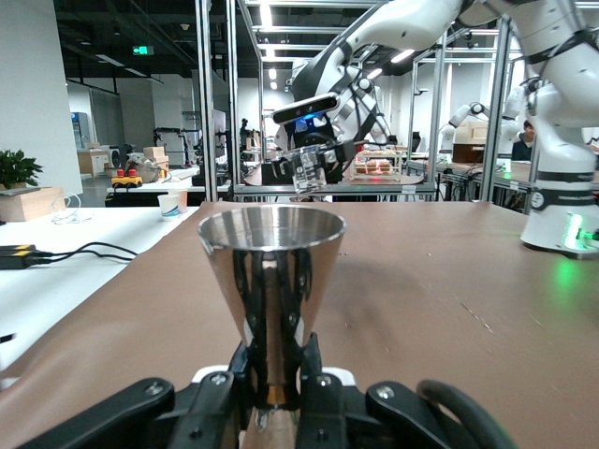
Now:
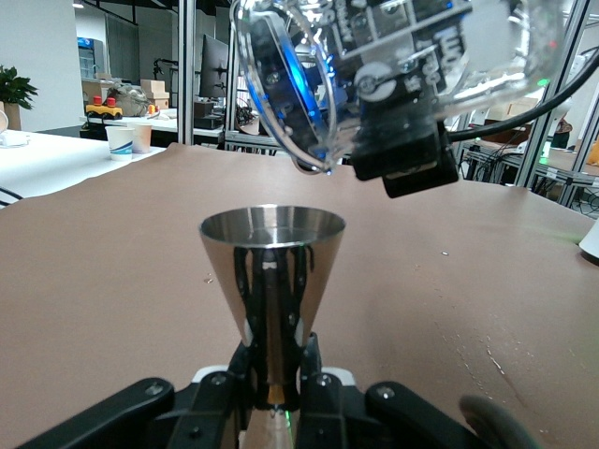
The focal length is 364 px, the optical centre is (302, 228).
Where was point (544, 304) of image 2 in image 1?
[496, 275]
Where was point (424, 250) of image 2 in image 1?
[417, 254]
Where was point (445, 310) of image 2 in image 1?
[435, 284]
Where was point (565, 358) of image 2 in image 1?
[506, 299]
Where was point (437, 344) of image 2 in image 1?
[433, 300]
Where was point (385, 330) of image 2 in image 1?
[402, 297]
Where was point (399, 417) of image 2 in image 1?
on the gripper
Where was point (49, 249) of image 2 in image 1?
[182, 281]
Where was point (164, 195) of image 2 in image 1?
hidden
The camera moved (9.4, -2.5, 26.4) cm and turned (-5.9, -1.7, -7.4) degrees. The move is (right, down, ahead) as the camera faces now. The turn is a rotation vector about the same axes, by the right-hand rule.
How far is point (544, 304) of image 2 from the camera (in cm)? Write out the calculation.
Same point in image 1: (496, 275)
Lens distortion: small
Corrected for the turn = (496, 275) rotated by (5.9, 1.7, 7.4) degrees = (502, 263)
Parallax in x = 502 − 544 = -42 px
Pixels from centre = 502 − 302 = 200 px
Depth = (focal length × move right − pixels from centre × move ahead) ÷ parallax = (364 × 9.4 − 200 × 26.4) ÷ (-42) = (3421.6 − 5280) ÷ (-42) = -1858.4 ÷ (-42) = 44.2 cm
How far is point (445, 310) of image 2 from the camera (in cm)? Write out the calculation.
Same point in image 1: (435, 284)
Lens distortion: small
Corrected for the turn = (435, 284) rotated by (5.9, 1.7, 7.4) degrees = (440, 264)
Parallax in y = 264 − 310 = -46 px
Pixels from centre = 264 − 228 = 36 px
Depth = (focal length × move down − pixels from centre × move ahead) ÷ parallax = (364 × (-2.5) − 36 × 26.4) ÷ (-46) = (-910 − 950.4) ÷ (-46) = -1860.4 ÷ (-46) = 40.4 cm
